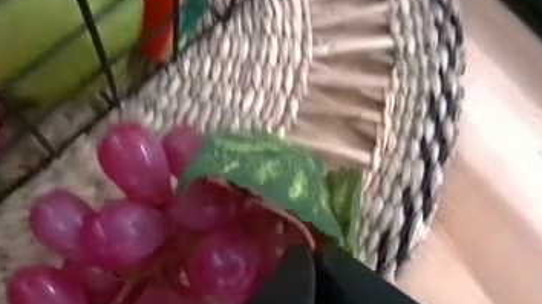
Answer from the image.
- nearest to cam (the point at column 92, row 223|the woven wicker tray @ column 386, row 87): The point at column 92, row 223
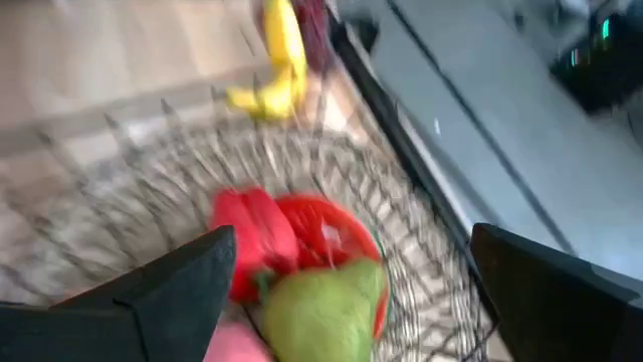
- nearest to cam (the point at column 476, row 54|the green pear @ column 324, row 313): The green pear @ column 324, row 313
